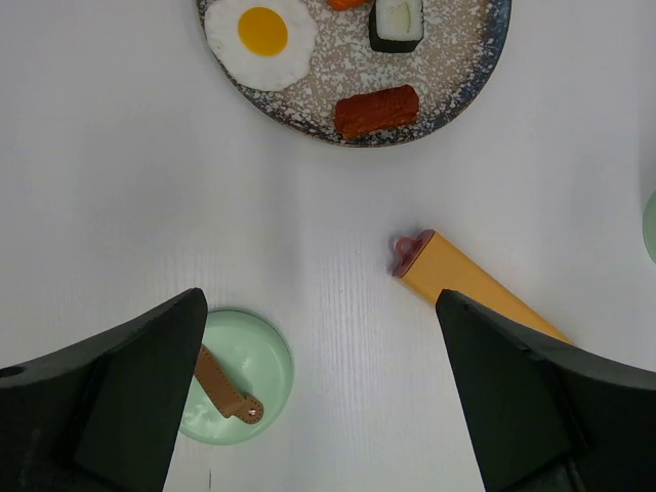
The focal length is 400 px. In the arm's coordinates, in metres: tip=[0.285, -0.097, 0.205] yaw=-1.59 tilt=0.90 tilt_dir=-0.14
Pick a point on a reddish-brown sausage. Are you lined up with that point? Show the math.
Reddish-brown sausage: pixel (376, 111)
Where the gripper would land if lowered straight down: (292, 279)
Offset right in the image ≈ 0.064 m
Offset up in the image ≈ 0.137 m
Image right, in the arm's axes = (cos(yaw), sin(yaw)) = (cos(-1.59), sin(-1.59)) = (-0.019, -1.000)
Image up, in the arm's axes = (-sin(yaw), cos(yaw)) = (1.000, -0.019)
Move = offset right · image right + offset up · image up = 0.064 · (-0.019, -1.000) + 0.137 · (1.000, -0.019) = (0.136, -0.067) m
Goal = tip + move = (0.285, -0.097) + (0.136, -0.067) = (0.421, -0.164) m
Length of the move = √(0.136² + (-0.067)²) = 0.152 m
Lined up (within 0.02 m)? 0.152 ≥ 0.02, so no
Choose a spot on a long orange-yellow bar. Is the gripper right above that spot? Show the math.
Long orange-yellow bar: pixel (461, 277)
Where the gripper would land if lowered straight down: (292, 279)
Offset right in the image ≈ 0.140 m
Offset up in the image ≈ 0.003 m
Image right, in the arm's axes = (cos(yaw), sin(yaw)) = (cos(-1.59), sin(-1.59)) = (-0.019, -1.000)
Image up, in the arm's axes = (-sin(yaw), cos(yaw)) = (1.000, -0.019)
Move = offset right · image right + offset up · image up = 0.140 · (-0.019, -1.000) + 0.003 · (1.000, -0.019) = (0.000, -0.140) m
Goal = tip + move = (0.285, -0.097) + (0.000, -0.140) = (0.285, -0.237) m
Length of the move = √(0.000² + (-0.140)²) = 0.140 m
Lined up (within 0.02 m)? 0.140 ≥ 0.02, so no
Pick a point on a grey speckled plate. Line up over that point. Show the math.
Grey speckled plate: pixel (337, 67)
Where the gripper would land if lowered straight down: (292, 279)
Offset right in the image ≈ 0.036 m
Offset up in the image ≈ 0.181 m
Image right, in the arm's axes = (cos(yaw), sin(yaw)) = (cos(-1.59), sin(-1.59)) = (-0.019, -1.000)
Image up, in the arm's axes = (-sin(yaw), cos(yaw)) = (1.000, -0.019)
Move = offset right · image right + offset up · image up = 0.036 · (-0.019, -1.000) + 0.181 · (1.000, -0.019) = (0.180, -0.039) m
Goal = tip + move = (0.285, -0.097) + (0.180, -0.039) = (0.465, -0.136) m
Length of the move = √(0.180² + (-0.039)²) = 0.184 m
Lined up to begin with (within 0.02 m)? 0.184 ≥ 0.02, so no
